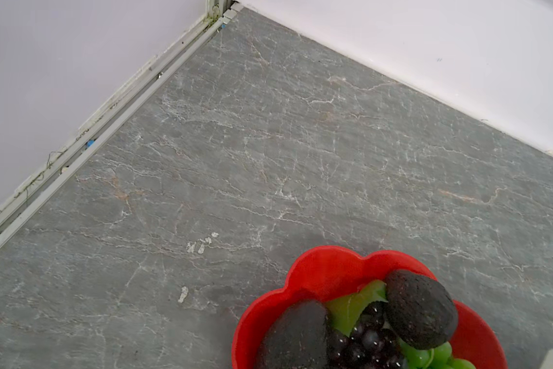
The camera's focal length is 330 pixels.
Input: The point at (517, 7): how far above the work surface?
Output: 142 millimeters
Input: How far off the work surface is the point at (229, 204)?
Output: 0 millimeters
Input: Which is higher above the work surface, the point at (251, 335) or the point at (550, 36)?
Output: The point at (550, 36)
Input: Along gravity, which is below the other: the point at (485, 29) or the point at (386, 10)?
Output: The point at (386, 10)
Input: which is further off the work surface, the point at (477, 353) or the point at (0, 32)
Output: The point at (0, 32)
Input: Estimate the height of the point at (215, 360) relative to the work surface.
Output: 0 millimeters
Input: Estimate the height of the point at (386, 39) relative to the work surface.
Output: 35 millimeters
